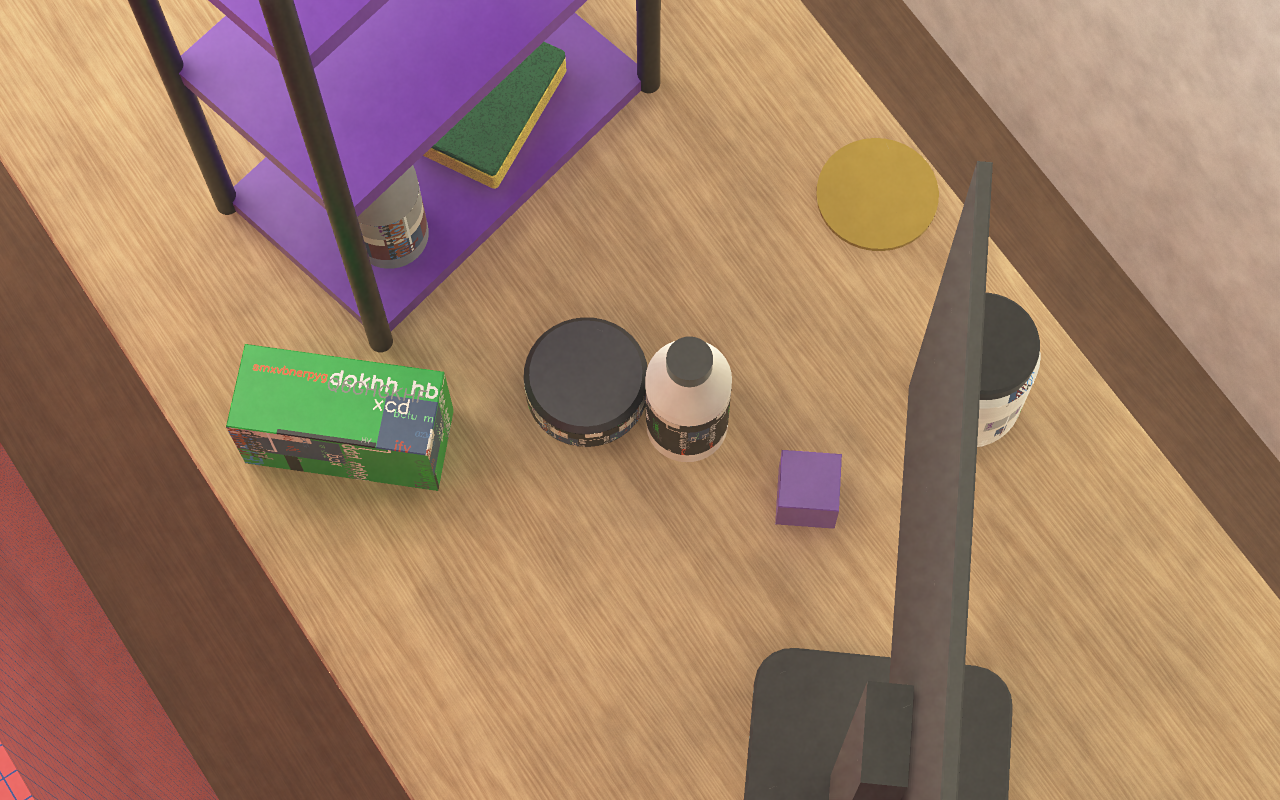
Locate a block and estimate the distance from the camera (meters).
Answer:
[808, 489], 1.504 meters

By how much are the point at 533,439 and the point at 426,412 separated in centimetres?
10.2

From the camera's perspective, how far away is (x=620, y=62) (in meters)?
1.64

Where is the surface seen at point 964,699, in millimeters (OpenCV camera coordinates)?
(213, 196, 1486)

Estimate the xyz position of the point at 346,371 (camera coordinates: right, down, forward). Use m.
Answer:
(-0.194, -0.019, 1.496)

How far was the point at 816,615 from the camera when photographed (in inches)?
59.68

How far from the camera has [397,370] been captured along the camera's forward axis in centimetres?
149.6

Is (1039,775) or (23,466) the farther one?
(23,466)

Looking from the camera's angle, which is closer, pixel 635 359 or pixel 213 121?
pixel 635 359

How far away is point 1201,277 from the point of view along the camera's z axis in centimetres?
212.6

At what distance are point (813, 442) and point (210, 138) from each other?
457 millimetres

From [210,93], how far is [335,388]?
0.21 m

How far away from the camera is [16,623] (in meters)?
1.34

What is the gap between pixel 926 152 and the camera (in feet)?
7.60

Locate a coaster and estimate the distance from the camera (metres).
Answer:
(877, 194), 1.617 metres

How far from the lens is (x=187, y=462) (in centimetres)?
220.7

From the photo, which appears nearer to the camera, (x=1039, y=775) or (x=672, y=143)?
(x=1039, y=775)

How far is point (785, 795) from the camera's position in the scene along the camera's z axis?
4.805 ft

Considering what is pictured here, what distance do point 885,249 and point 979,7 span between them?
69.6 centimetres
